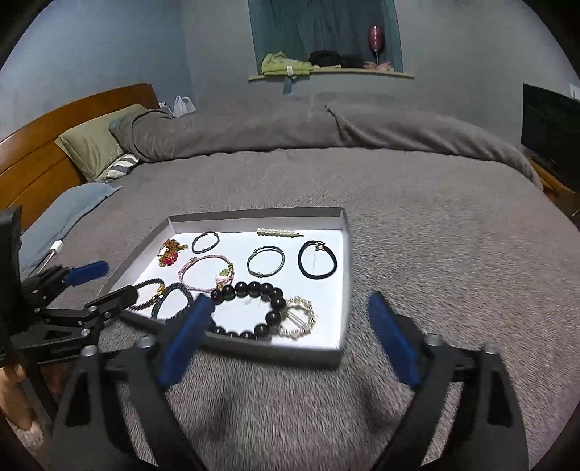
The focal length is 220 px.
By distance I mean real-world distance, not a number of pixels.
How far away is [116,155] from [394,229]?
124.1 centimetres

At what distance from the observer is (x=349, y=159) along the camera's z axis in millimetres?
527

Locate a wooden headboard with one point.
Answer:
(52,148)

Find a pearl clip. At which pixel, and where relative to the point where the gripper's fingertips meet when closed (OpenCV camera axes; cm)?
[279, 232], offset (-1.2, -4.3, 17.7)

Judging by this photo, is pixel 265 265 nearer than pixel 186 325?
No

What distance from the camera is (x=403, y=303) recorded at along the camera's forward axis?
0.617ft

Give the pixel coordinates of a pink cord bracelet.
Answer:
(205, 274)

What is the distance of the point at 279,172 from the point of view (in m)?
0.511

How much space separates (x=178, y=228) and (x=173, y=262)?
0.270 feet

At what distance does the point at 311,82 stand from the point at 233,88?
790 millimetres

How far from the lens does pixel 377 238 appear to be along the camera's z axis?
27.3cm

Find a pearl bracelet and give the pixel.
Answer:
(299, 317)

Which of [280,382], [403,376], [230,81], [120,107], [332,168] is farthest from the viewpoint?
[230,81]

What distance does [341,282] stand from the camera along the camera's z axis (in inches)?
8.85

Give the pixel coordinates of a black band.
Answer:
(317, 260)

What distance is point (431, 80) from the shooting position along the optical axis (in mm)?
1418

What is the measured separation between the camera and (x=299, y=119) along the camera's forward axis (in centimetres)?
65.4

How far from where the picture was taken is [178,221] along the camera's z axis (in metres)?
0.351

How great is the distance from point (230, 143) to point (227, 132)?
0.153 ft

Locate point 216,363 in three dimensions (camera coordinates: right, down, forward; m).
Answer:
(-0.062, 0.111, 0.167)

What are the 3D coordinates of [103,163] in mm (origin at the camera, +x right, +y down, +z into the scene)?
(-917, -367, 785)

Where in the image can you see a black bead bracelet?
[254, 289]

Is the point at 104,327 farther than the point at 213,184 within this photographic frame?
No
